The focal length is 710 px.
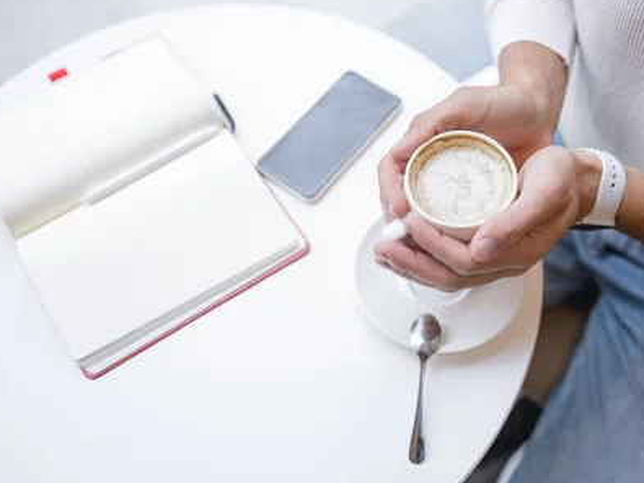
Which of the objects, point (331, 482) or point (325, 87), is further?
point (325, 87)

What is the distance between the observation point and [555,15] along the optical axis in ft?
3.20

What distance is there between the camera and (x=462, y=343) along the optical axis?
0.82 m

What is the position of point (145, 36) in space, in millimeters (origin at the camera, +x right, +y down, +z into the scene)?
(-257, -300, 1063)

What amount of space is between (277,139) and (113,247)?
0.25 m

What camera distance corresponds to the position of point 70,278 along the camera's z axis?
89cm

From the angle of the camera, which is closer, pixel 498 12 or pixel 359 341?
pixel 359 341

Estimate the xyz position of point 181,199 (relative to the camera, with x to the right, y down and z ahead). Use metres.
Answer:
(-0.18, -0.05, 0.92)

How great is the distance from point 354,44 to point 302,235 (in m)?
0.31

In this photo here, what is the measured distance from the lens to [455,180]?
71 cm

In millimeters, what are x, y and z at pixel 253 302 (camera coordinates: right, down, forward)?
(-83, 75, 884)

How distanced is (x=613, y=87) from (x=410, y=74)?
0.28 m

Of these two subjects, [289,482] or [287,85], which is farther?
[287,85]

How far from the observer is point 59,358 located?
0.88 meters

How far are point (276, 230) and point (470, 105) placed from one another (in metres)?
0.28

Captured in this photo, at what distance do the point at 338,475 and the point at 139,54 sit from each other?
606 mm

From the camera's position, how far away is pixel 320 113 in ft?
3.19

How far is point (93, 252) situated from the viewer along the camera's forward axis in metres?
0.90

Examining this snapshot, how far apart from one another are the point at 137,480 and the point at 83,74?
0.53m

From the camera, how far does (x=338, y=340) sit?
0.86 meters

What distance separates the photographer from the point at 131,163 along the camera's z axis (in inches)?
36.7
